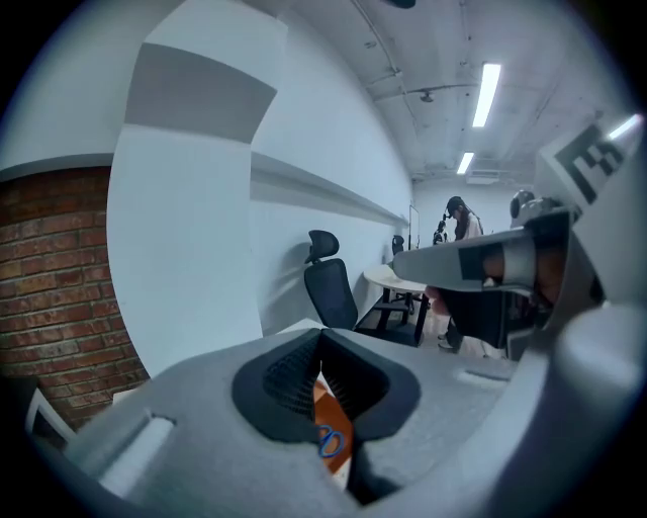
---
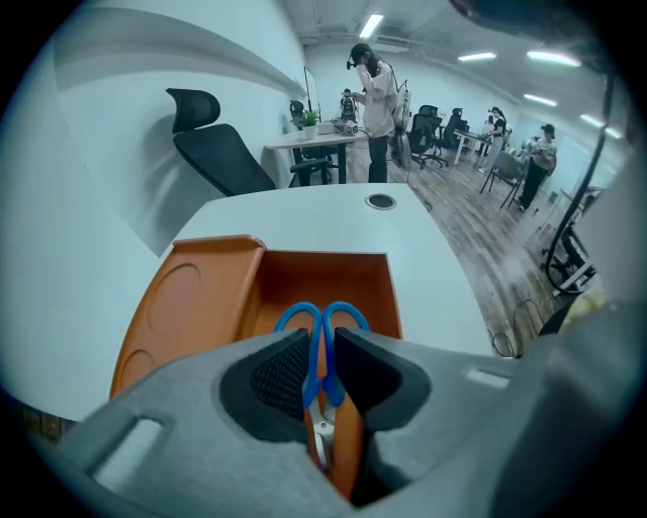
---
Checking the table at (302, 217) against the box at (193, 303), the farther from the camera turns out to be the table.
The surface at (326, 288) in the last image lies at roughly 0.2 m from the camera.
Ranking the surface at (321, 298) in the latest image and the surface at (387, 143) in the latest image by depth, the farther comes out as the surface at (387, 143) in the latest image.
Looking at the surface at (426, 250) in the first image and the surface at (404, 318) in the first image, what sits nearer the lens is the surface at (426, 250) in the first image.
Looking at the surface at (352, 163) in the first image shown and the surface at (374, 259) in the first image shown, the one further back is the surface at (374, 259) in the first image shown.
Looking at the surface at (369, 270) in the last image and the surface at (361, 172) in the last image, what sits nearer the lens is the surface at (369, 270) in the last image.
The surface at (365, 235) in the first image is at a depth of 1.7 m.
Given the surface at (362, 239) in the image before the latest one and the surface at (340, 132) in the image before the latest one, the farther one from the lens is the surface at (362, 239) in the image before the latest one.
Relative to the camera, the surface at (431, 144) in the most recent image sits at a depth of 2.0 m.
